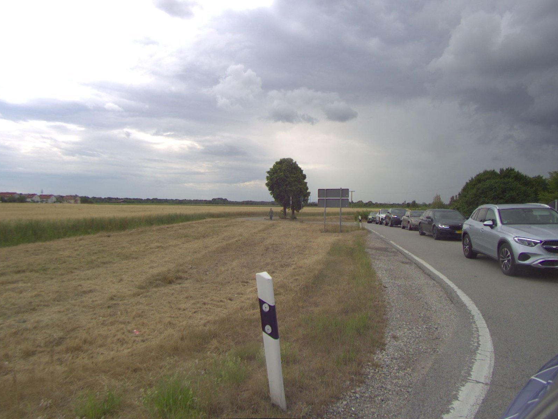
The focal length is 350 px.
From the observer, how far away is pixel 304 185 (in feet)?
160

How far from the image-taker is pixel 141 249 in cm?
1248

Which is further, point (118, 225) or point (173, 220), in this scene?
point (173, 220)

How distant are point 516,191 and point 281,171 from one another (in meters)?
29.4

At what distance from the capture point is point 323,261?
387 inches

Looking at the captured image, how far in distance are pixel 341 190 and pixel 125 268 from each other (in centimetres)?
1701

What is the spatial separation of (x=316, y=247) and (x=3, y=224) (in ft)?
42.7

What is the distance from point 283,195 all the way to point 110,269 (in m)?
40.2

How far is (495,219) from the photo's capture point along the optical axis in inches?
362

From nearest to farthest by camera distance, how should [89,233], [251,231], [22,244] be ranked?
[22,244]
[89,233]
[251,231]

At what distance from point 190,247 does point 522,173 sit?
184 feet

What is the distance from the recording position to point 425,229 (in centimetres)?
1960

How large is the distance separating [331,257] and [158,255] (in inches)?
223

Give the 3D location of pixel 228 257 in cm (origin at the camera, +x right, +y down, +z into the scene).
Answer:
(-161, 145, 1089)

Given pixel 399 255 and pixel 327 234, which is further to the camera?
pixel 327 234

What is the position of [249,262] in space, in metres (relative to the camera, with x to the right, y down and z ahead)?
(-0.83, 1.42, 9.76)

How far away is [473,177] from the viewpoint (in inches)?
2305

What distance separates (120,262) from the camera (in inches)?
390

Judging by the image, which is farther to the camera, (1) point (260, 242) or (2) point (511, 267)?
(1) point (260, 242)

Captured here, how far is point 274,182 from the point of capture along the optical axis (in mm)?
47008

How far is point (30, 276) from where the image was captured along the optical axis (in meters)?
7.36

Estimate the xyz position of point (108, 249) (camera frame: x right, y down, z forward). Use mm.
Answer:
(-6189, 1402, 12344)

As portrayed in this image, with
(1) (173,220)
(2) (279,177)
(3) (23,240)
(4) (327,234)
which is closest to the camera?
(3) (23,240)
